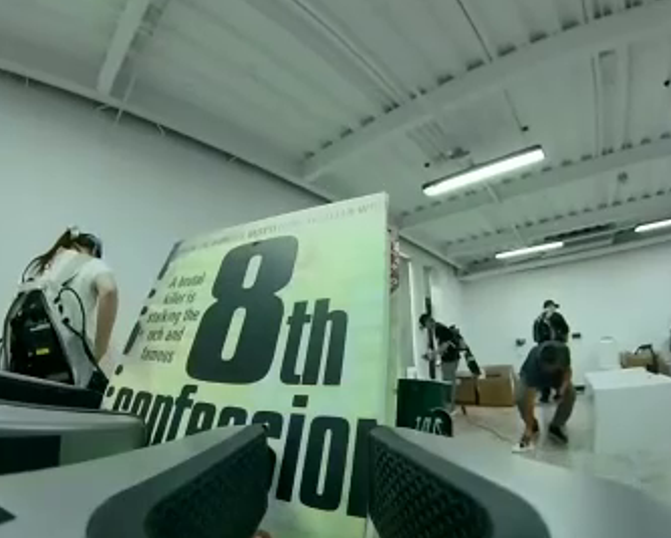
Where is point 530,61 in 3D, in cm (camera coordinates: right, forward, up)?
(132.0, 162.4, 138.5)

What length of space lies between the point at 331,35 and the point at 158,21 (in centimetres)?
110.1

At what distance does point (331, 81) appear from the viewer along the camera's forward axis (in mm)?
2073

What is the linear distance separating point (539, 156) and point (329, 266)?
10.015 feet

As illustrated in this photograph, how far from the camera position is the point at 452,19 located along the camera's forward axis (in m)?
1.544

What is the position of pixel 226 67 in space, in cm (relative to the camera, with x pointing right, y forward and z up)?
(-75.4, 185.5, 144.6)

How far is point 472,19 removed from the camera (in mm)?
1523

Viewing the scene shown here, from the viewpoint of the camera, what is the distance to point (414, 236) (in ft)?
15.927

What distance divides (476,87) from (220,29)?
176.3 centimetres

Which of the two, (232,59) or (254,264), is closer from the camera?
(254,264)

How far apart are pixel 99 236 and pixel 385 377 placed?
229.5 cm

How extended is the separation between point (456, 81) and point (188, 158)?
2230 mm

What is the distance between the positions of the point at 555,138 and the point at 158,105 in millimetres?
3624

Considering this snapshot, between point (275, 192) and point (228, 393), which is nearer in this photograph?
point (228, 393)

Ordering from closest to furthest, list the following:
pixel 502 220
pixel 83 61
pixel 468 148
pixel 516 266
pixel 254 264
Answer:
pixel 254 264 → pixel 83 61 → pixel 468 148 → pixel 502 220 → pixel 516 266

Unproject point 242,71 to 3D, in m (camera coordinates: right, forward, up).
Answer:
(-0.650, 1.911, 1.435)

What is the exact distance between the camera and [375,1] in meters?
1.451

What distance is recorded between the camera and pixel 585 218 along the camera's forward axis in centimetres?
413.7

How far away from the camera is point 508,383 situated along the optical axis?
4531 mm

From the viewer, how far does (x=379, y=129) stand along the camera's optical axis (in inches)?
96.13

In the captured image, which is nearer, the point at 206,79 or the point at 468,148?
the point at 206,79

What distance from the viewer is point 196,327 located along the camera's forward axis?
0.135 m

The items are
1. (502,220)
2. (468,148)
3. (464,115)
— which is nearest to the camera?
(464,115)
